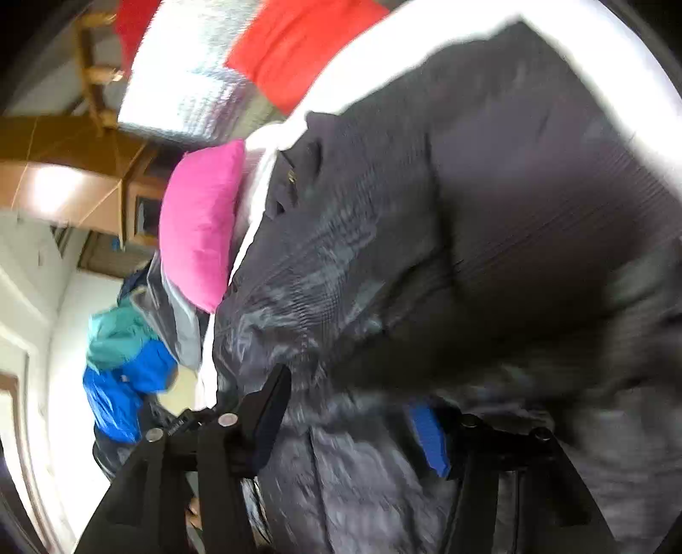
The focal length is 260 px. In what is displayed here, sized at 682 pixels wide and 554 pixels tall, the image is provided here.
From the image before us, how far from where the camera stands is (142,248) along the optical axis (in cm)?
99.0

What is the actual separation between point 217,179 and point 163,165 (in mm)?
670

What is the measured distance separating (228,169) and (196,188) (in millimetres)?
93

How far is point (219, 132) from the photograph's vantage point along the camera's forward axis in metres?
0.77

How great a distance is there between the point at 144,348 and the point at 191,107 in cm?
87.6

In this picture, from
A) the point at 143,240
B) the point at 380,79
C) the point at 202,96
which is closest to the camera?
the point at 380,79

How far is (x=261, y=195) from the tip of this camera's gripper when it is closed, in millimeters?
461

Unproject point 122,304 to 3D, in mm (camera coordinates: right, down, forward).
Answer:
(-853, 26, 728)

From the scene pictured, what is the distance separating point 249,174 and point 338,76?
0.27 meters

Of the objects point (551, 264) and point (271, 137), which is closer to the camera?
point (551, 264)

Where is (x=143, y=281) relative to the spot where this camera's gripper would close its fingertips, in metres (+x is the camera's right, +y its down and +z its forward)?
(-0.774, -0.098, 0.646)

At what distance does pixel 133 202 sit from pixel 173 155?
9.89 inches

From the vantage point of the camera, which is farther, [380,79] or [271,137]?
[271,137]

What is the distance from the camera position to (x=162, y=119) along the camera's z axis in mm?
618

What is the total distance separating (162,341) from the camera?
2.424ft

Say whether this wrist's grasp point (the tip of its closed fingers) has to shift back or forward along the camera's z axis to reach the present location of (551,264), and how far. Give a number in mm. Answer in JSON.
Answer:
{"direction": "back", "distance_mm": 44}

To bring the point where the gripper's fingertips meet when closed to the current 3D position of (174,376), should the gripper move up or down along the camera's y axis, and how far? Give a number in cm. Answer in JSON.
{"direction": "down", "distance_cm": 22.8}

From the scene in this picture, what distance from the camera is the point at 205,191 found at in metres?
0.42

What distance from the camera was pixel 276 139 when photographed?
0.46 meters

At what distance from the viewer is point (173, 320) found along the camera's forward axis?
2.505 ft

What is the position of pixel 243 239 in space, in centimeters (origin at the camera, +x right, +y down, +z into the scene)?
(-23.0, -13.1, 54.4)

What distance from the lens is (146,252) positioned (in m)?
1.03

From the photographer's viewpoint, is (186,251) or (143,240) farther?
(143,240)

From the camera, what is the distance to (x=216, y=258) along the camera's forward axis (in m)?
0.49

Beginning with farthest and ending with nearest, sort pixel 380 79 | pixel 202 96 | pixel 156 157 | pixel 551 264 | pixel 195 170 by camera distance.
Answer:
1. pixel 156 157
2. pixel 202 96
3. pixel 195 170
4. pixel 380 79
5. pixel 551 264

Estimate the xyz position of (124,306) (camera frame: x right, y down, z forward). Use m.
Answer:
(-0.840, 0.031, 0.726)

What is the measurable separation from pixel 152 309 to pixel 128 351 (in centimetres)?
18.8
